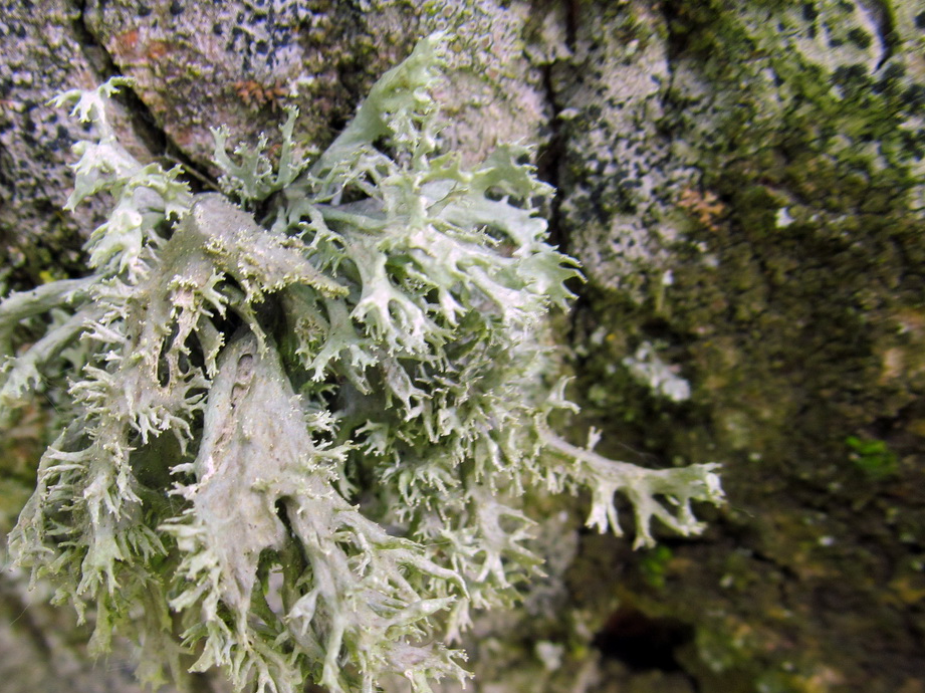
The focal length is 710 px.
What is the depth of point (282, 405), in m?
0.058
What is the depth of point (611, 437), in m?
0.083
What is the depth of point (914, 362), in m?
0.066
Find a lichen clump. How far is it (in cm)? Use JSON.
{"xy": [298, 406], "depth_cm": 5.8}
